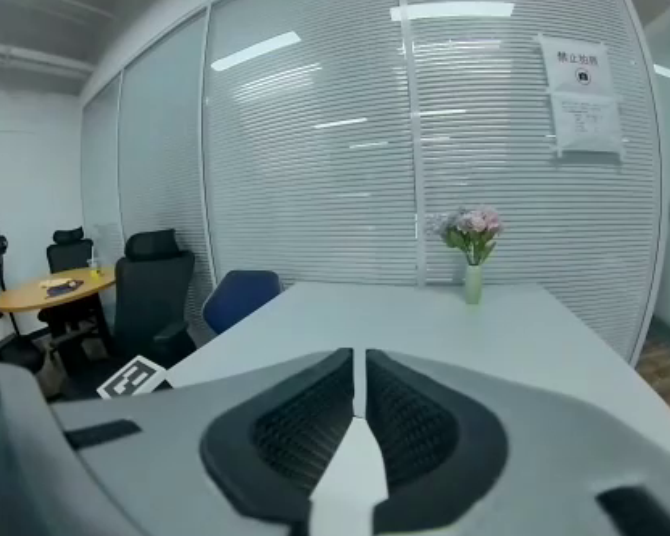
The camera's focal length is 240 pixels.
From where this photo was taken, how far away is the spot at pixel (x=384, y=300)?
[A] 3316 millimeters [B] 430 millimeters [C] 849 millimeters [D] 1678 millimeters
C
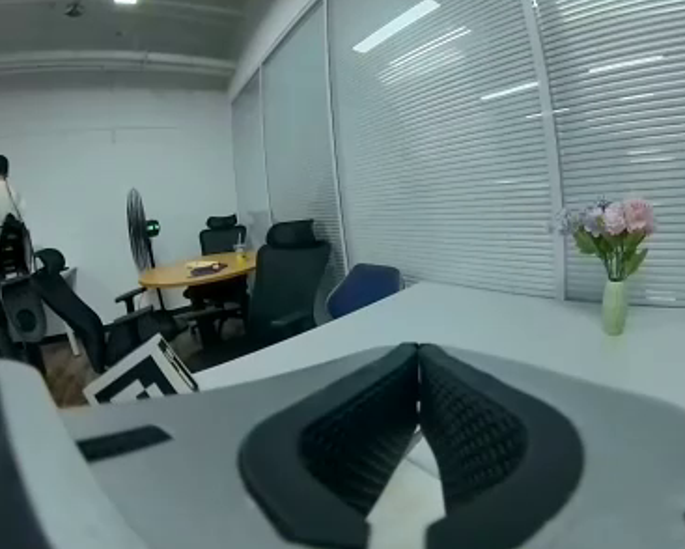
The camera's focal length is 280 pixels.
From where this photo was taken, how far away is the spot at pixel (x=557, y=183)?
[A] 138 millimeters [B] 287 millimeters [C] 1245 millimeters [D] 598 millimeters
D
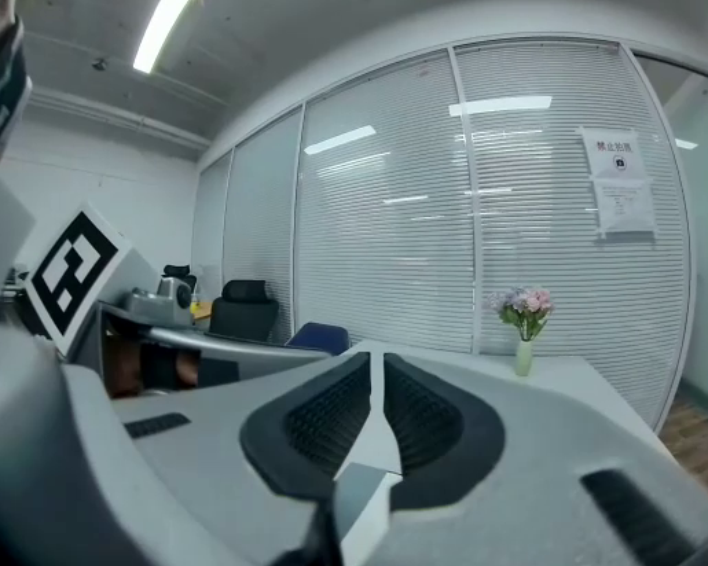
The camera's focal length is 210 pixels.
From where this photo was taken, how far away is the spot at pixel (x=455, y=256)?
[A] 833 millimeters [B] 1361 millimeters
A
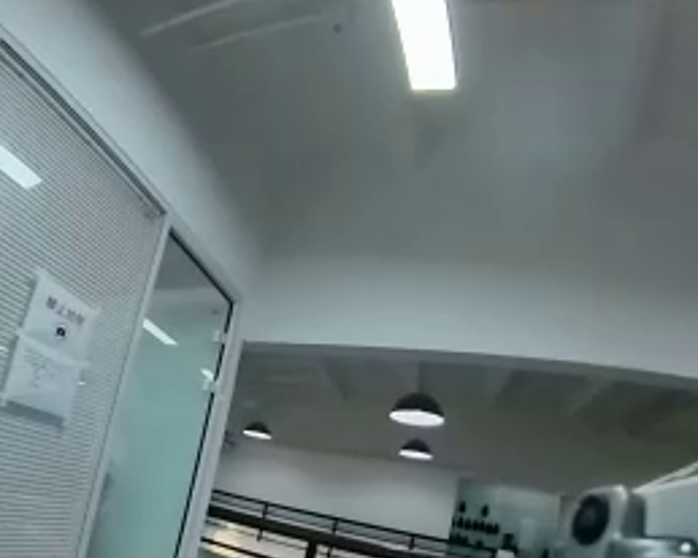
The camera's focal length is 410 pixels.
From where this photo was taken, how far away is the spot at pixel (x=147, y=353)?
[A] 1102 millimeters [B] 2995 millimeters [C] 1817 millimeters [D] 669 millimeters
C
